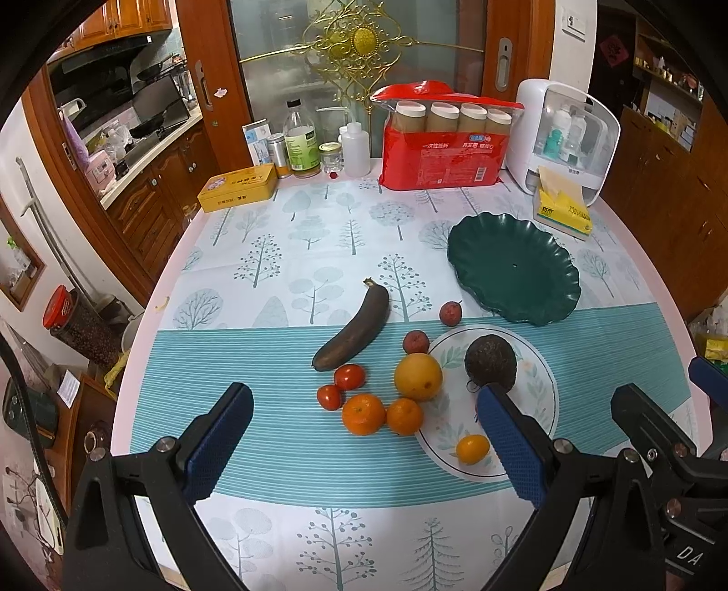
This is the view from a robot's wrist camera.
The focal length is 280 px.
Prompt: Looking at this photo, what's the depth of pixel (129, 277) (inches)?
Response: ~37.5 in.

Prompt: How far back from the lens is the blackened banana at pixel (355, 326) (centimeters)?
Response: ~32.8 cm.

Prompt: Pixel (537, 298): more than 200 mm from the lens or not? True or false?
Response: True.

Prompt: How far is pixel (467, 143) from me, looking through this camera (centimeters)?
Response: ~45.1 cm.

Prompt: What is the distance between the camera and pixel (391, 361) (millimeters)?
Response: ~334 mm.

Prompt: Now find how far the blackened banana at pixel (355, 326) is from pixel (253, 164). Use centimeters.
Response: ~54.5 cm.

